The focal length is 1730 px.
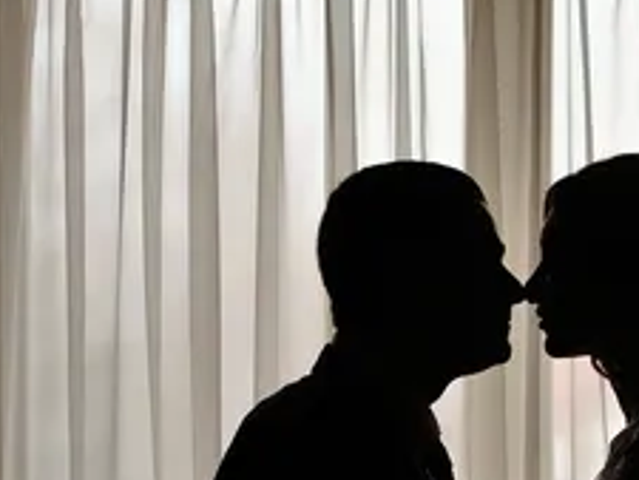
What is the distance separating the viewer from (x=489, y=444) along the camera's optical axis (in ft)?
8.62

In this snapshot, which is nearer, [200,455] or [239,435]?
[239,435]

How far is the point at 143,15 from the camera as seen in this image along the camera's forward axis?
2768 millimetres

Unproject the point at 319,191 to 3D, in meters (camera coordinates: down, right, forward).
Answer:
(-0.08, 0.00, 2.71)

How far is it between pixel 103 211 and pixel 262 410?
0.84 meters

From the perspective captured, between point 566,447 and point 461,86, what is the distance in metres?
0.59

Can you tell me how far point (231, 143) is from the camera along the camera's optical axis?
274cm

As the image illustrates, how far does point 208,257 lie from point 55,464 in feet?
1.34

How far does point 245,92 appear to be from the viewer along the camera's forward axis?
275cm

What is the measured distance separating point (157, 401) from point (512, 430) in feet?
1.81

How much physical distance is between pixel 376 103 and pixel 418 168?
0.72 meters

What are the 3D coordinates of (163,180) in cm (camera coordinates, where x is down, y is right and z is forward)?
(-9, -24, 274)

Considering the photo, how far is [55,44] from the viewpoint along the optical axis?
110 inches

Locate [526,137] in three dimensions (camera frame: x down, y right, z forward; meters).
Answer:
(-0.16, 0.32, 2.68)

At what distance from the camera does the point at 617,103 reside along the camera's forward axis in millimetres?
2684

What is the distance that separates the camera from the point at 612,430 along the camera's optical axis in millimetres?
2640

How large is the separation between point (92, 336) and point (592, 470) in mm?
807

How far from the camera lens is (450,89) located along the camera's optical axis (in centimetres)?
272

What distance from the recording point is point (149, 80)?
274cm
